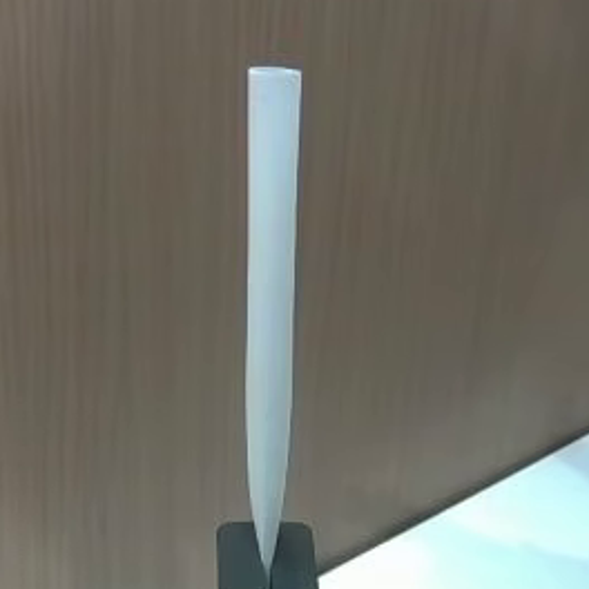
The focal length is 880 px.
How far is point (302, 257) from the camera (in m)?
0.44
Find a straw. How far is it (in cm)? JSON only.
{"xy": [271, 300], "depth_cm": 15.3}
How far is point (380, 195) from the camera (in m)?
0.46
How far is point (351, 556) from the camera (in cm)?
56.7
